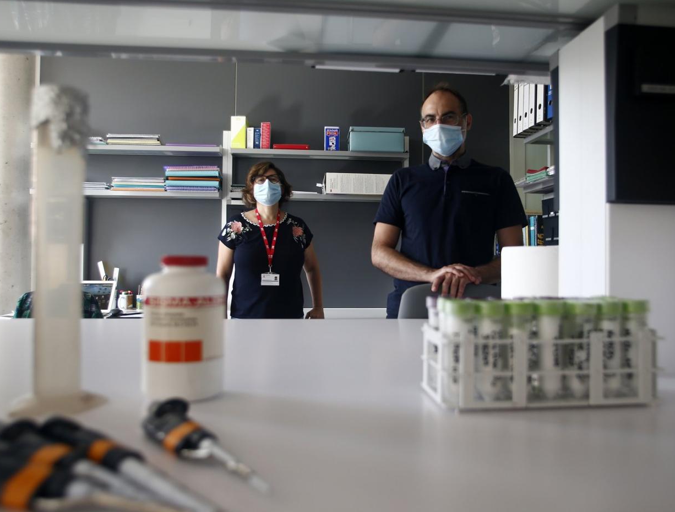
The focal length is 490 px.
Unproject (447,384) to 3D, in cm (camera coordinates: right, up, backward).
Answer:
(12, -14, -54)

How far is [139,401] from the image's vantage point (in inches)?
21.8

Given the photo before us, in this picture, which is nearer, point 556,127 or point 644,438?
point 644,438

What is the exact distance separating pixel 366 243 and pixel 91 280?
82.0 inches

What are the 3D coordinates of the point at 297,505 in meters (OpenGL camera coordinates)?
(-0.03, -0.17, -0.33)

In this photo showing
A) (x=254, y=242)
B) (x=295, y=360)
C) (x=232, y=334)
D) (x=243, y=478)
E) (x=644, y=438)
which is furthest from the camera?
(x=254, y=242)

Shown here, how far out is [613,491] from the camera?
36 centimetres

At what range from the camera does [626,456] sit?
42 centimetres

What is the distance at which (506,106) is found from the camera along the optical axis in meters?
4.00

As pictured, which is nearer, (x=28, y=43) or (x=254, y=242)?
(x=28, y=43)

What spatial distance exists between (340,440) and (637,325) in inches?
14.8

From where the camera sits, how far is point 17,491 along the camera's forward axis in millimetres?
289

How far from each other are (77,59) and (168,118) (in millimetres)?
768

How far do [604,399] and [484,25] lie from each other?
59 centimetres

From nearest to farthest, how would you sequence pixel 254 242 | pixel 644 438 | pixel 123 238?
pixel 644 438 → pixel 254 242 → pixel 123 238

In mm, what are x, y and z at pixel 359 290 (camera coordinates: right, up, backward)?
(169, -270, -3802)

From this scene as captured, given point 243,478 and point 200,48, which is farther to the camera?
point 200,48

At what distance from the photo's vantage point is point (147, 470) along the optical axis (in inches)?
12.3

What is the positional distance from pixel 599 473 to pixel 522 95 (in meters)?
3.59

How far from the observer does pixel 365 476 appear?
14.8 inches

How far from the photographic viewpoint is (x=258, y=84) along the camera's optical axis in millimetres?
3796

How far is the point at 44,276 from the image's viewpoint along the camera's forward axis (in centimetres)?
48

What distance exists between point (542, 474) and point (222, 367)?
0.36m
